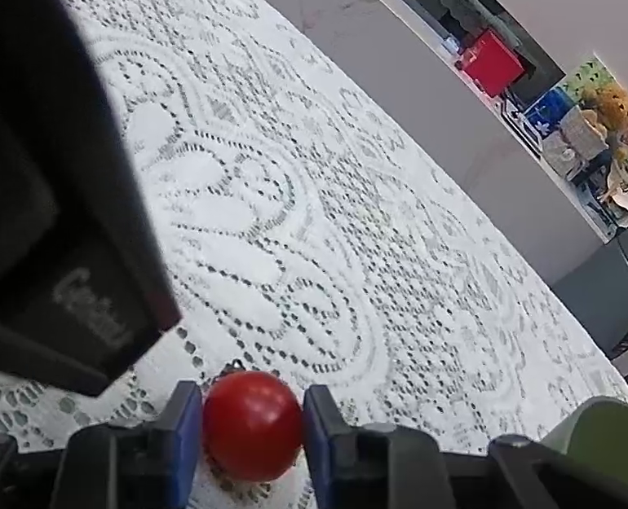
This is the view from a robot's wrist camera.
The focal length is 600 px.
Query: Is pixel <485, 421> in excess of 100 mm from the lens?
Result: Yes
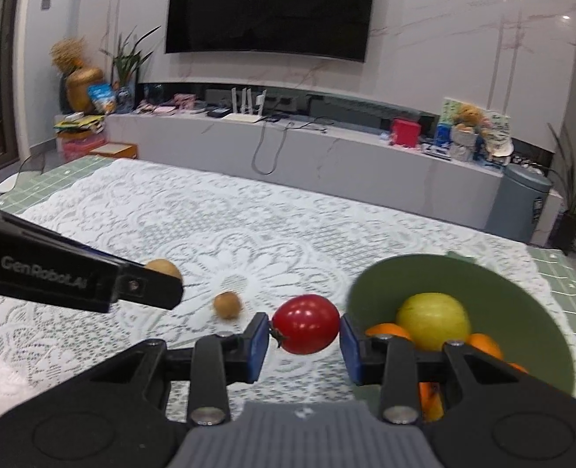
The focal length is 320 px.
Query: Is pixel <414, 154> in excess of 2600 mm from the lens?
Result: No
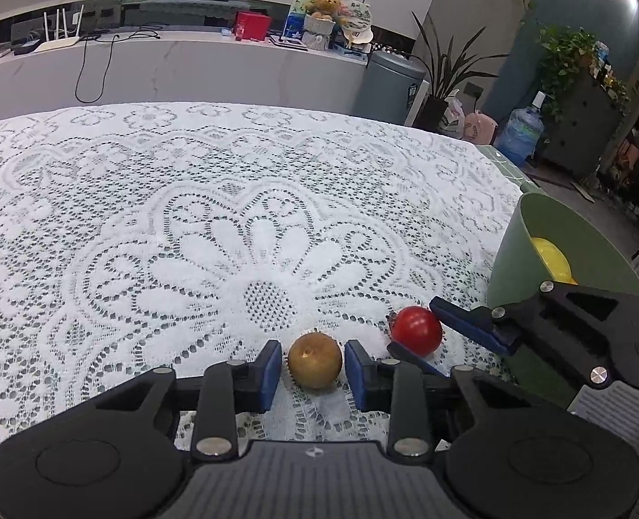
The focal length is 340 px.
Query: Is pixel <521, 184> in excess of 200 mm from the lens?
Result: Yes
